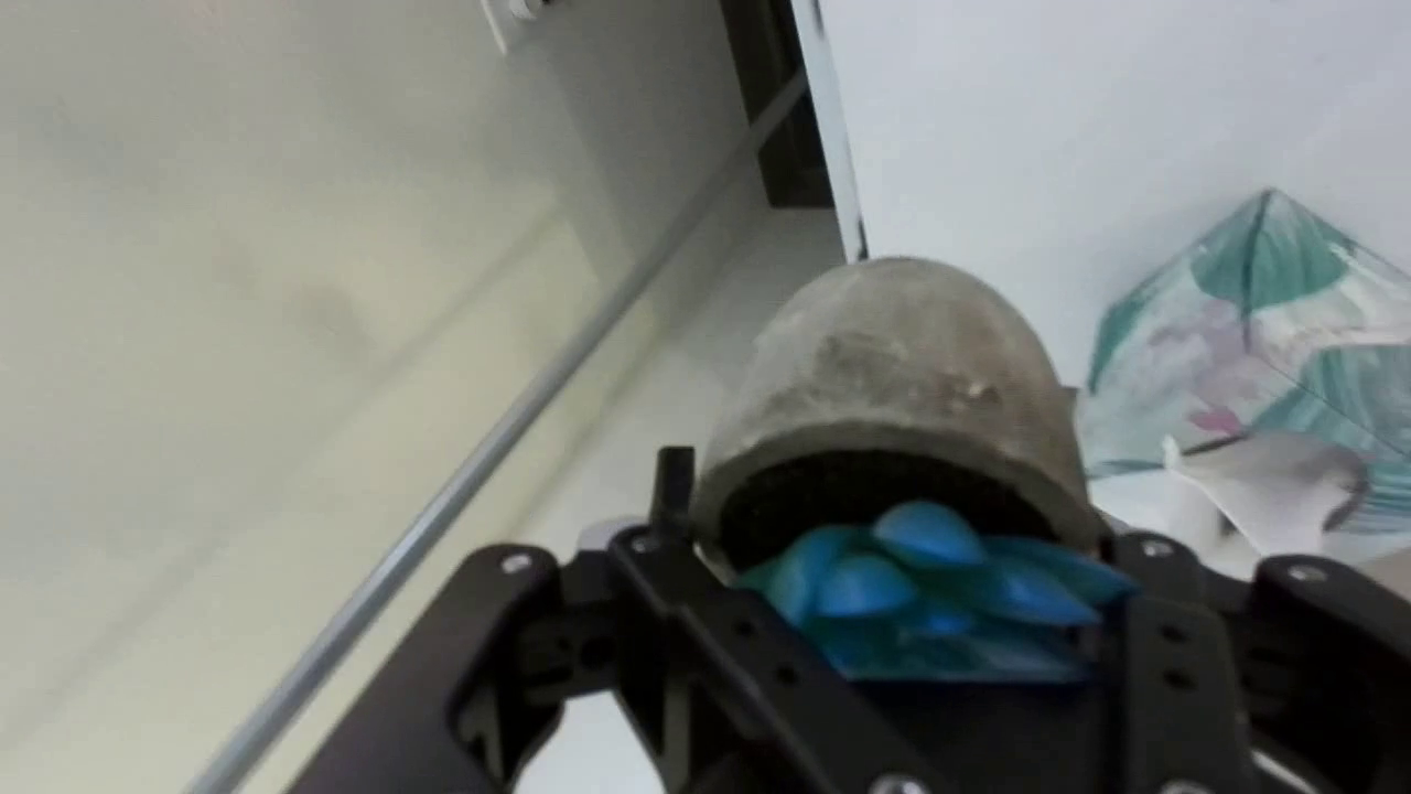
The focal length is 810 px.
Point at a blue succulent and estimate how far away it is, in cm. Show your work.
Pixel: (928, 602)
Endpoints: (933, 679), (937, 504)
Span in the image = sqrt((937 - 933)**2 + (679 - 504)**2) = 175 px
True span ~ 2.4 cm
Distance from the camera = focal length * true span / span in the image = 810 * 2.4 / 175 = 11.1 cm
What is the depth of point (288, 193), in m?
0.656
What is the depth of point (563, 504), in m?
0.925
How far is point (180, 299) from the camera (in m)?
0.613
